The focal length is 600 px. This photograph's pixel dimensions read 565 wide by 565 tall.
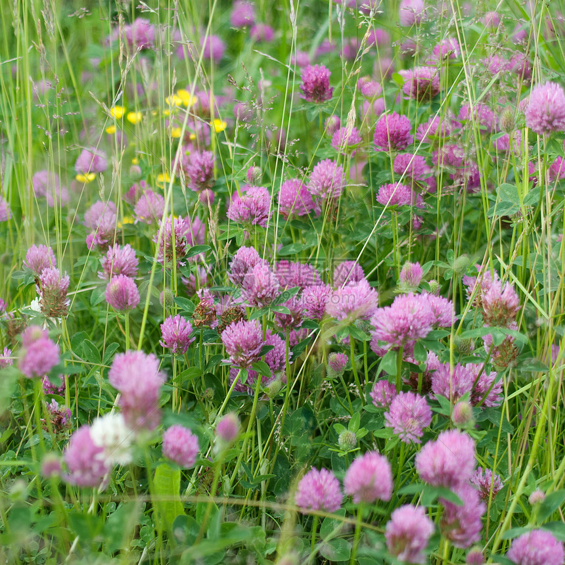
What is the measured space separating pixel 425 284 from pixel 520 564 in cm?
63

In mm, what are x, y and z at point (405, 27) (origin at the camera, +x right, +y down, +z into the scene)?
(435, -903, 2129)

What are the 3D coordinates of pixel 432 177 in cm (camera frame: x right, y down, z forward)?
(47, -33, 188)

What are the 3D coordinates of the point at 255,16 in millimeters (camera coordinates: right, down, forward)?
(-148, -1485, 3346)

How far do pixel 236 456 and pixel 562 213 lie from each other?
3.70 feet

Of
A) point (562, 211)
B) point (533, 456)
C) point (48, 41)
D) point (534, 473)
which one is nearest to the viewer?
point (533, 456)

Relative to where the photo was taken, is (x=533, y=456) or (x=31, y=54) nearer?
(x=533, y=456)

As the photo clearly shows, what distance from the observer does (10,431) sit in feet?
4.32

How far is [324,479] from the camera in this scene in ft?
3.37

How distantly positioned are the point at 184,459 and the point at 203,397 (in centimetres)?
45

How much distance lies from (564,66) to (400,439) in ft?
4.78

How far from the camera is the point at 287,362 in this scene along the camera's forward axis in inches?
50.8

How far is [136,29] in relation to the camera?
2422mm

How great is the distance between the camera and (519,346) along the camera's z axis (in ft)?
4.20

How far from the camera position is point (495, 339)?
3.55 feet

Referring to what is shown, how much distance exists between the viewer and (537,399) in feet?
4.74

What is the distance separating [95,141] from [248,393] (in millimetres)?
1660

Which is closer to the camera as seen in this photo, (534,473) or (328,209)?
(534,473)

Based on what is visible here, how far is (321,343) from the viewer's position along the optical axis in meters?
1.38

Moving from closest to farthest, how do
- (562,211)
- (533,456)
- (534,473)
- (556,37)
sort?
(533,456), (534,473), (562,211), (556,37)

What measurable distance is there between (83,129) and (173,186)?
1.02 m

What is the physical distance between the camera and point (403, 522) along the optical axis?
83 cm

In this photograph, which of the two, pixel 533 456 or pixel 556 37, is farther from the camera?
pixel 556 37
